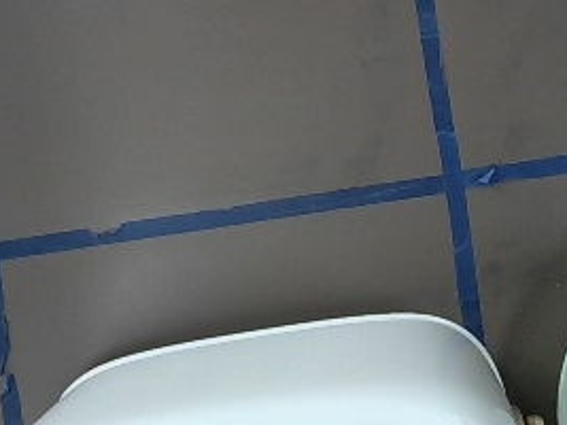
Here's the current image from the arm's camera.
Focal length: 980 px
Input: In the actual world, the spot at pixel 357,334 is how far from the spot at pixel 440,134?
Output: 11.3 centimeters.
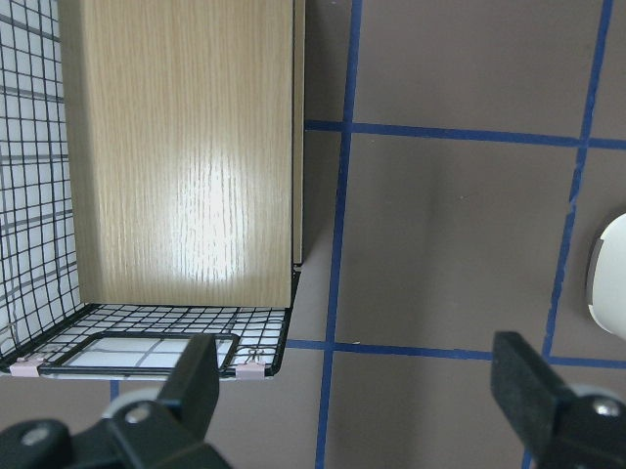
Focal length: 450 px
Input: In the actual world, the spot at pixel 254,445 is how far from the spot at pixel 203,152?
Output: 32.5 centimeters.
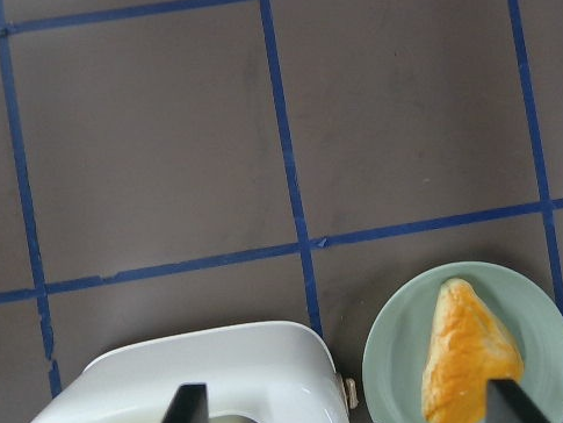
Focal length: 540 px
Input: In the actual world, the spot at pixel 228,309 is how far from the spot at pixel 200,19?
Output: 27.2 centimeters.
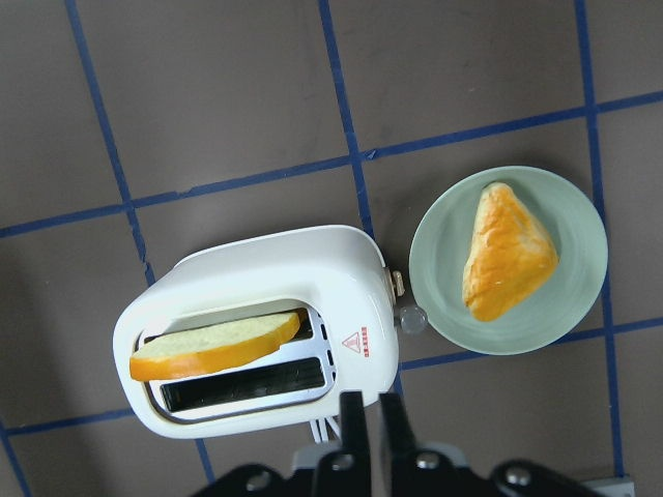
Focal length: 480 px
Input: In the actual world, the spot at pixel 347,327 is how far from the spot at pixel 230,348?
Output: 9.9 centimeters.
